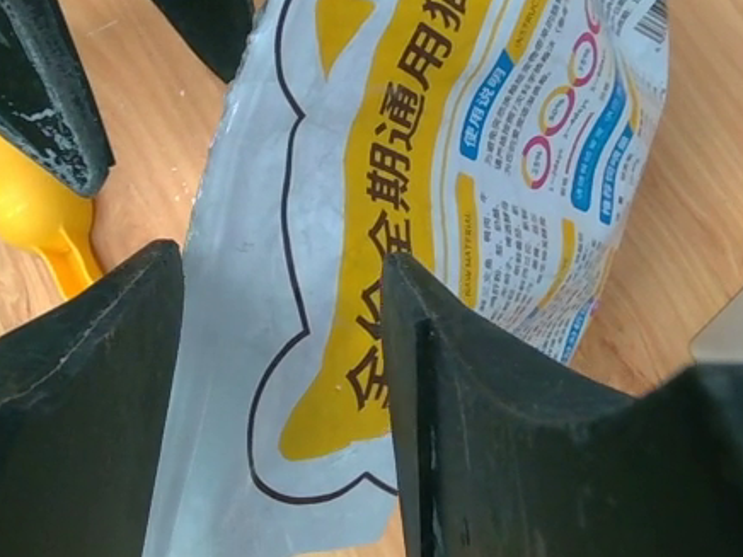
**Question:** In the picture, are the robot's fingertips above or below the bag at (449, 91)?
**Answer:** In the picture, the robot's fingertips are below the bag at (449, 91).

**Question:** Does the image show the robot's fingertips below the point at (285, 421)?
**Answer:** No.

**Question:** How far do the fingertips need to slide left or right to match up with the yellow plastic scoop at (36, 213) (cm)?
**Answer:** 15.1 centimetres left to line up with the yellow plastic scoop at (36, 213).

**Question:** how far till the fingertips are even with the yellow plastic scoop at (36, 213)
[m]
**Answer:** 0.169 metres along the approach axis.

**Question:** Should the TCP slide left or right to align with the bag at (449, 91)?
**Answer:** Right, that's it.

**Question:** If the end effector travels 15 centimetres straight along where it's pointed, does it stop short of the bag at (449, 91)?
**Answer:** no

